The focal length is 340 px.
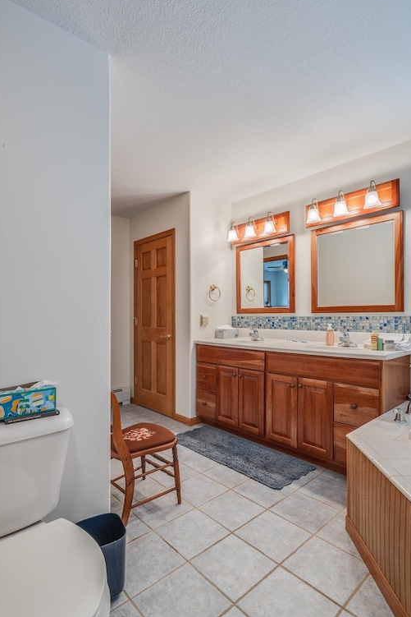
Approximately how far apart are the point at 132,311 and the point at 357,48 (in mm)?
3486

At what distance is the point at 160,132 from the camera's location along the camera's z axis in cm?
245

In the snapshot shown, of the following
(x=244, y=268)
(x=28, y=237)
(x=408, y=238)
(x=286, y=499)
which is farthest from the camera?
(x=244, y=268)

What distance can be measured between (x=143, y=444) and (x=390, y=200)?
2.50 m

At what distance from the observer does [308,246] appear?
3.17 m

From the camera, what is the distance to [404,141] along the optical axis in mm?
2579

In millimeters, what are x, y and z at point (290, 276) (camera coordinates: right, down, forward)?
(829, -306, 3276)

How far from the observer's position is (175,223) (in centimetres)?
368

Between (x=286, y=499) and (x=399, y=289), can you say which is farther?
(x=399, y=289)

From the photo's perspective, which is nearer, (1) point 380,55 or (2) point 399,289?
(1) point 380,55

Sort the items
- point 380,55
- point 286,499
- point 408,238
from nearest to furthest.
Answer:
point 380,55, point 286,499, point 408,238

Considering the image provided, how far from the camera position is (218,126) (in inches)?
93.4

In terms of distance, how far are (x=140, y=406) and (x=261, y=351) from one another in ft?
6.79

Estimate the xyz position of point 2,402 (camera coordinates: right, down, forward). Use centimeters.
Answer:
(-76, 35, 124)

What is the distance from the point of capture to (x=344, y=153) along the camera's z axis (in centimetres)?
274

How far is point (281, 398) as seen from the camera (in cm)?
268

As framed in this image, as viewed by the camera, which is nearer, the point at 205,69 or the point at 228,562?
the point at 228,562

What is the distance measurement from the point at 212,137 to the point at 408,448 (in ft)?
7.67

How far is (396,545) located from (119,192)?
3.50 m

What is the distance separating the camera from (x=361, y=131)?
244cm

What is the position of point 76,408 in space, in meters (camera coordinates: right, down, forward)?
(-0.60, 0.47, 1.54)

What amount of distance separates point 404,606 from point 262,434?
1.62 metres

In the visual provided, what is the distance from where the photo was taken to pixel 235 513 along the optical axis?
1.92 m
